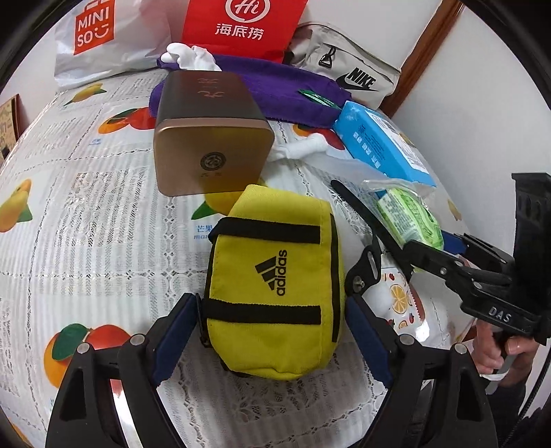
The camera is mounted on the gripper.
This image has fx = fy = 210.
Looking through the camera, the black strap seen at (x=364, y=265) is about 12.5 centimetres away.
Looking through the camera, the gold-ended dark box seen at (x=214, y=145) is about 12.2 centimetres away.
The range from the camera to pixel (x=393, y=318) is 15.4 centimetres.
The estimated depth of pixel (x=100, y=172) from the camera is 13.4 centimetres.
The real-world distance between the black strap seen at (x=364, y=265) and pixel (x=166, y=255) is approximately 12.8 centimetres.
The real-world distance between pixel (x=393, y=318) and the gold-ended dark box seen at (x=214, y=145) is approximately 19.6 centimetres.
Judging by eye, pixel (x=292, y=358) is 9.5 centimetres from the camera.
